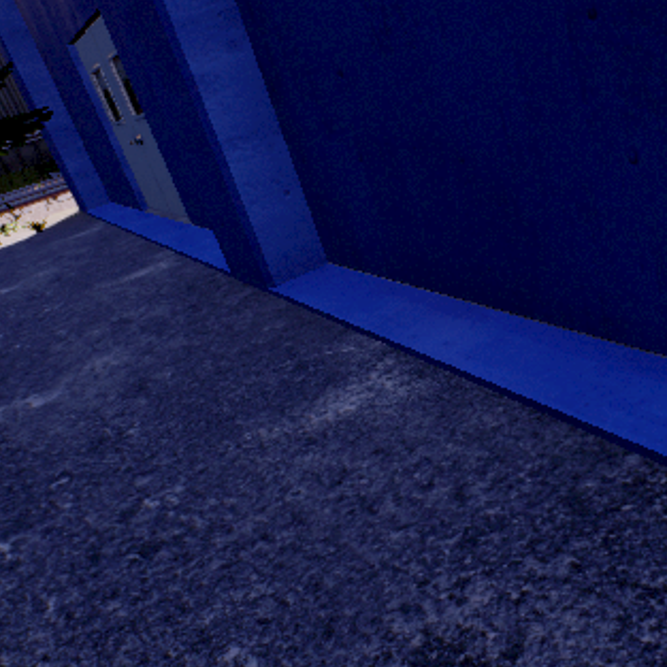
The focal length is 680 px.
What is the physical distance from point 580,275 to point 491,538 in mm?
1276

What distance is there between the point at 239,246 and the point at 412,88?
2406 mm

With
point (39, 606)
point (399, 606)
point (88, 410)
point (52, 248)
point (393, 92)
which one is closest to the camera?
point (399, 606)

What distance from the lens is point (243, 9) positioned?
15.2 ft

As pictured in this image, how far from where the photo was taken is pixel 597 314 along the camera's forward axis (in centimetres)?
280

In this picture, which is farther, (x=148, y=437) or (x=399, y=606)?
(x=148, y=437)

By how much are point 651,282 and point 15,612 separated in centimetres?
262

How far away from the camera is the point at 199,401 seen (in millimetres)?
3828

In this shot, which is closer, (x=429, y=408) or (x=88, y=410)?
(x=429, y=408)

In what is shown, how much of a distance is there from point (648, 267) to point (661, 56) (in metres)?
0.76

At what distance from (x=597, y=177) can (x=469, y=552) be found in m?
1.45

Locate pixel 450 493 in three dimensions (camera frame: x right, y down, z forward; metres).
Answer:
(0.42, 0.56, 2.34)

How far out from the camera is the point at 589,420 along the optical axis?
2350 mm

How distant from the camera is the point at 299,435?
10.2 feet

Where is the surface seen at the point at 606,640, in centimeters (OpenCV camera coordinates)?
(68, 76, 159)

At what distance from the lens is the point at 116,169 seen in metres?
11.9

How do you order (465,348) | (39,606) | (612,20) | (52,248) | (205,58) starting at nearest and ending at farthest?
1. (612,20)
2. (39,606)
3. (465,348)
4. (205,58)
5. (52,248)

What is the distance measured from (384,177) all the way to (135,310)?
296 cm

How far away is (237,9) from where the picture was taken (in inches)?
186

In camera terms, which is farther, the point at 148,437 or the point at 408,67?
the point at 148,437

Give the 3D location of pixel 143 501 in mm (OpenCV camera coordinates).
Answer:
(-778, 720, 3036)

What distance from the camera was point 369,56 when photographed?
3.53 m

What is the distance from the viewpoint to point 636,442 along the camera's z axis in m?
2.15
